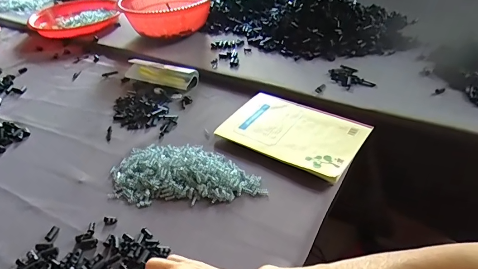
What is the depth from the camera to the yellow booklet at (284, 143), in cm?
55.1
